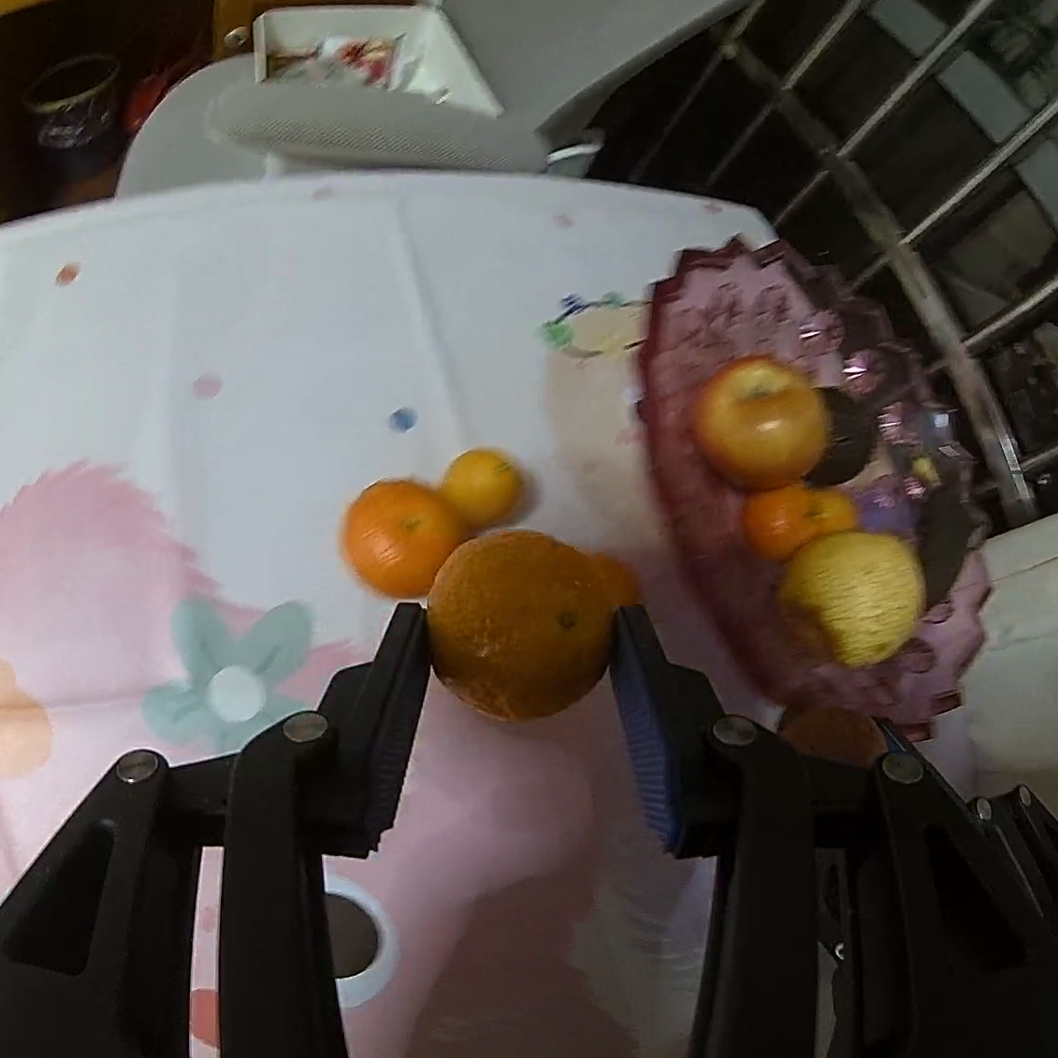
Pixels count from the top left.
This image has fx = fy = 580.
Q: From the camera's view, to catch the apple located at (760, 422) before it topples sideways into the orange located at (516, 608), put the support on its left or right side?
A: left
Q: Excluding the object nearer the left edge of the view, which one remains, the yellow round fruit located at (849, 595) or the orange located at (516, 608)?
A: the yellow round fruit
